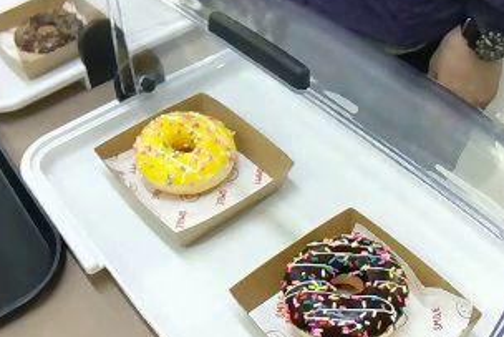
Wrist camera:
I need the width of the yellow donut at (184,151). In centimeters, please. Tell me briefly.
Close to 8.8 cm.

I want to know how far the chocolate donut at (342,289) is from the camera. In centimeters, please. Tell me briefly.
41.0 cm from the camera.

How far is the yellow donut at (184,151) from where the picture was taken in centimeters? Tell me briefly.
53.4 cm from the camera.

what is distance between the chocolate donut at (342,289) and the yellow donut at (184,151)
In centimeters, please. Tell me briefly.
19.7 cm or so.

